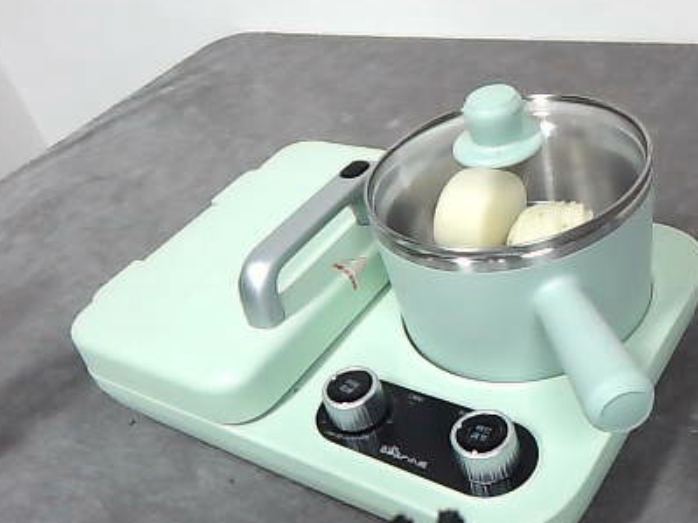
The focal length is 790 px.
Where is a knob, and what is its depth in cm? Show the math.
Position in the image: (355, 401)
Opposite edges: (340, 370), (368, 427)
Apparent size = sqrt((368 - 340)^2 + (427 - 370)^2) = 64 px
Actual size ≈ 3.7 cm
Distance = focal length * actual size / apparent size = 790 * 3.7 / 64 = 45.7 cm
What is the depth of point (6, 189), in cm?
90.9
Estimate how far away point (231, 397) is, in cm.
44.8
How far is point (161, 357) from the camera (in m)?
0.473
